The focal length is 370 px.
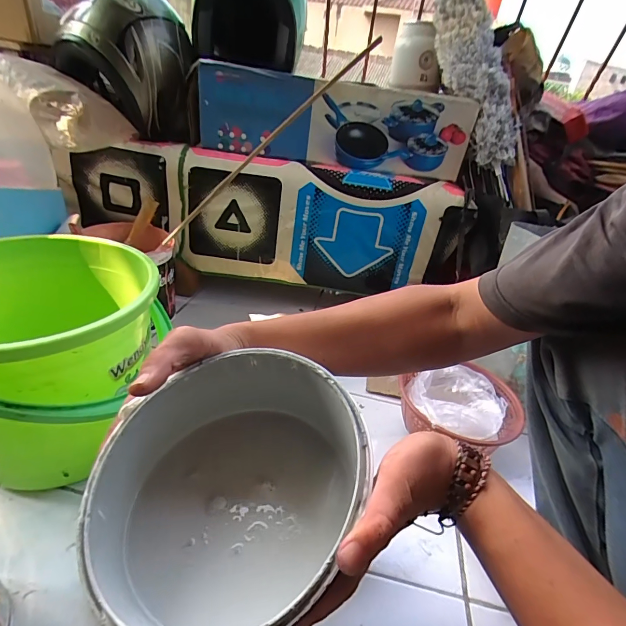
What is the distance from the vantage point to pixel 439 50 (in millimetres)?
901

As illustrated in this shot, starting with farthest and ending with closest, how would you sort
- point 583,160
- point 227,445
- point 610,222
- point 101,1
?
point 583,160 → point 101,1 → point 227,445 → point 610,222

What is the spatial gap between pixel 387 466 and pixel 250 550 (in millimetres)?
122

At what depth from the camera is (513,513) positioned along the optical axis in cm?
22.9

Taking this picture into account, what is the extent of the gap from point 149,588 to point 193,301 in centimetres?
73.3

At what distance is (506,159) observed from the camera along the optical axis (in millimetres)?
800

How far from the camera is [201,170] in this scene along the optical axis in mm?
786

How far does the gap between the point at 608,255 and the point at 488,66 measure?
77.1cm

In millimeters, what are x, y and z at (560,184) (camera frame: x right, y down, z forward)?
(583, -304, 871)

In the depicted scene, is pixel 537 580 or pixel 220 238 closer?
pixel 537 580

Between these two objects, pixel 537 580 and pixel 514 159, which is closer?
pixel 537 580

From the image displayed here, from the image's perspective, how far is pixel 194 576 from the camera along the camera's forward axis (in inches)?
9.95

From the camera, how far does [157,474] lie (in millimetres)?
308

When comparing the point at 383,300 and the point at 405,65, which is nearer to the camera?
the point at 383,300

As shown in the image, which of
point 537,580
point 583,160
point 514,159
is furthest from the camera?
point 583,160

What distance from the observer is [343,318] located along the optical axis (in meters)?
0.347

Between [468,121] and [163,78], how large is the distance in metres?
0.638

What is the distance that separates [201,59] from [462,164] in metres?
0.598

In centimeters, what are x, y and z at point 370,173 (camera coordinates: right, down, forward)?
(12.8, -31.1, 82.6)

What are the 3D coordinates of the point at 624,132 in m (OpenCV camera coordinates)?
(0.770, -0.447, 0.909)

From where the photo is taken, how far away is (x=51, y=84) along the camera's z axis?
0.677 metres

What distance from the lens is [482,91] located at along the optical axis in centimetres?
80.4

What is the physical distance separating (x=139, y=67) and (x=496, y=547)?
88.8 cm
